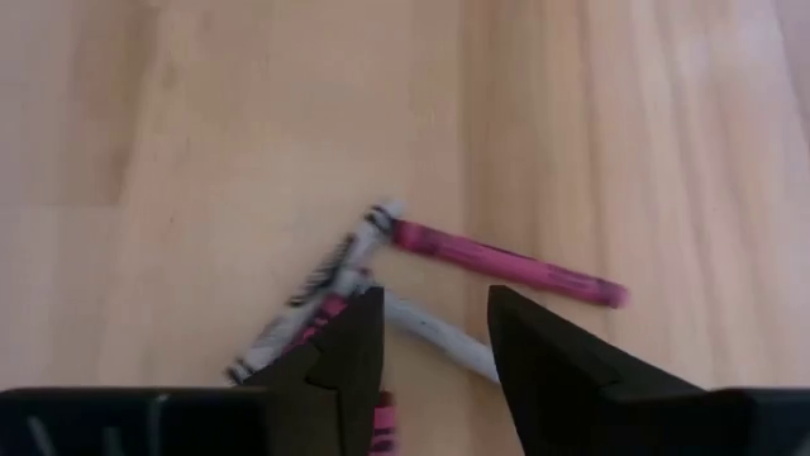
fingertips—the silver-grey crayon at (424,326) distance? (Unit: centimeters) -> 2.6 cm
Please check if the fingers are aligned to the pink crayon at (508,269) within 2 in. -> yes
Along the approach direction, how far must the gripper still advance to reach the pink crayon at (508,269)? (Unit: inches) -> 1.0 in
